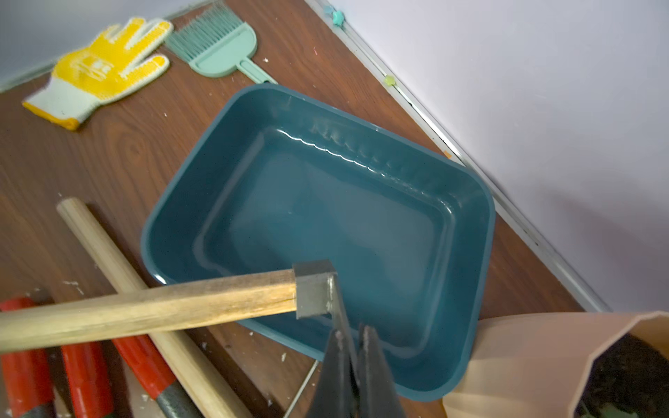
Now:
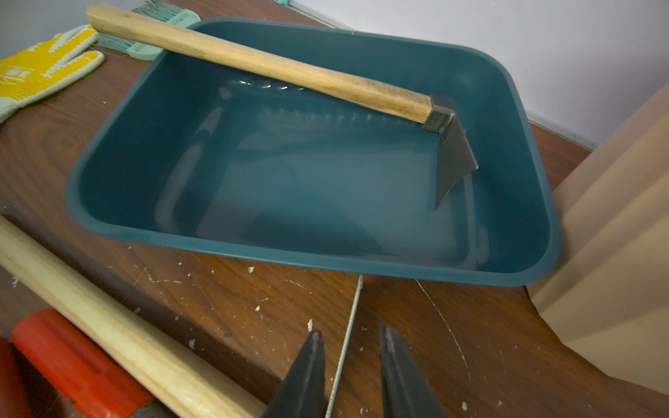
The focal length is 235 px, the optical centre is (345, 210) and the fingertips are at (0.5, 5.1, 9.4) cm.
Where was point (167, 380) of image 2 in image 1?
[186, 374]
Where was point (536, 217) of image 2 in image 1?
[456, 349]
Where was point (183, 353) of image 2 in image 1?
[198, 356]
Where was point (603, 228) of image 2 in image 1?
[486, 395]
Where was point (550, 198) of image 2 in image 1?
[469, 342]
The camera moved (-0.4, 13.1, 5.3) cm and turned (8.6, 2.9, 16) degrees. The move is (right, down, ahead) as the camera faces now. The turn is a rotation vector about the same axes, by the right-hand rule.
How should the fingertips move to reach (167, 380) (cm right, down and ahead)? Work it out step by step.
Same point in image 1: (186, 374)
Lens distortion: small
Corrected for the turn = (186, 374) rotated by (-8.6, -2.9, -16) degrees = (210, 489)
Parallax in y = 489 − 380 = 109 px
Pixels from centre = 489 − 210 = 279 px
Depth = (focal length × move down − pixels from centre × move ahead) / parallax = (235 × 13.1 − 279 × 5.3) / 109 = (3078.5 − 1478.7) / 109 = 1599.8 / 109 = 14.7 cm
Right of the camera ≈ -11.2 cm
Down from the camera ≈ 10.0 cm
Offset = (right, down, depth) − fingertips = (-11.2, 10.0, 14.7) − (0.5, 5.1, 9.4) = (-11.7, 4.9, 5.3) cm
Between the fingers? no
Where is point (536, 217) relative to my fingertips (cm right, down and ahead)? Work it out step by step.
Same point in image 1: (456, 349)
Lens distortion: small, but non-square pixels can throw off triangulation
Depth by eye ≈ 17.7 cm
Right of the camera = (x − centre x) × depth / focal length = (536 − 345) × 17.7 / 235 = 14.4 cm
Down from the camera = (y − centre y) × depth / focal length = (217 − 210) × 17.7 / 235 = 0.5 cm
Offset = (right, down, depth) − fingertips = (14.4, 0.5, 17.7) − (0.5, 5.1, 9.4) = (13.9, -4.6, 8.3) cm
Between the fingers? no
